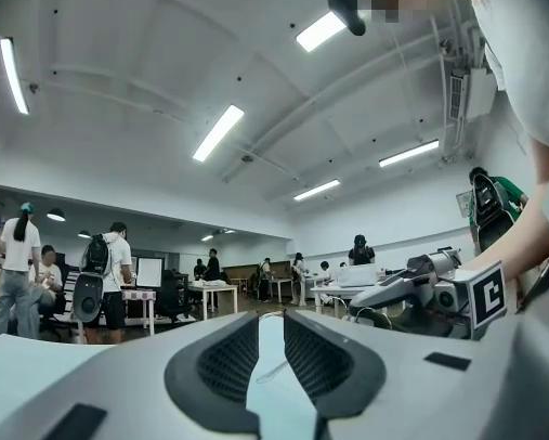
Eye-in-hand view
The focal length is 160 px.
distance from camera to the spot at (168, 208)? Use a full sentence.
The spot at (168, 208) has a depth from the camera of 301 centimetres.
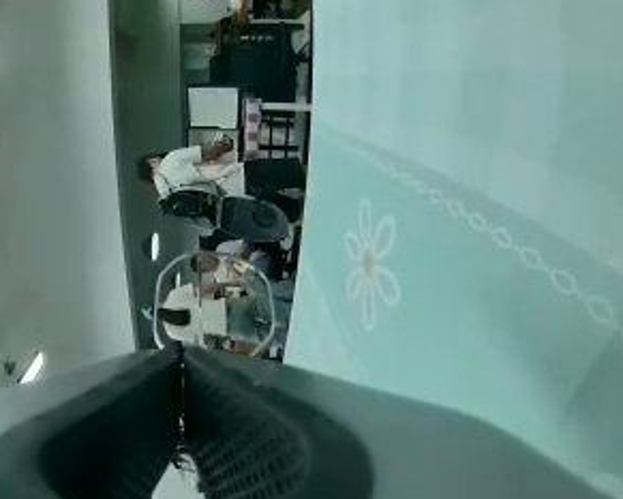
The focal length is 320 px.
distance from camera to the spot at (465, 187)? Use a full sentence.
The spot at (465, 187) has a depth from the camera of 26 centimetres.
